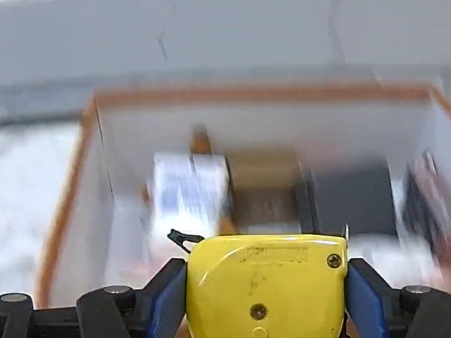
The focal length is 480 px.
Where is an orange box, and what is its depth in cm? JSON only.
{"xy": [74, 186], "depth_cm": 27.6}
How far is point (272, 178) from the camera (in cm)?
36.4
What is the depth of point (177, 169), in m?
0.350
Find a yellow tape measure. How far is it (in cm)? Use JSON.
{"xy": [264, 304], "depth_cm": 12.5}
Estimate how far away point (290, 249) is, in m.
0.129
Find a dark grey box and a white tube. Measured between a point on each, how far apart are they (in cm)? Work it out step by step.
Dark grey box: pixel (353, 193), depth ≈ 34.2 cm
White tube: pixel (188, 189), depth ≈ 31.8 cm
Gap across the image ≈ 11.6 cm
Depth gap = 34.2 − 31.8 = 2.4 cm
Straight-line distance = √(gap across the image² + depth gap²) = √(11.6² + 2.4²) = 11.8 cm
